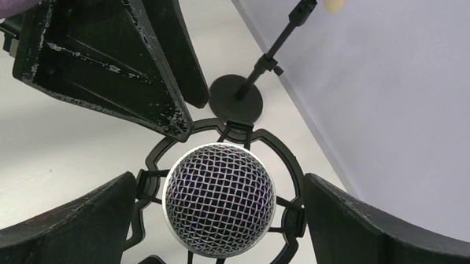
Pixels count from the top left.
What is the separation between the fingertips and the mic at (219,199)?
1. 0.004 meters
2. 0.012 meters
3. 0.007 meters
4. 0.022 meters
4.
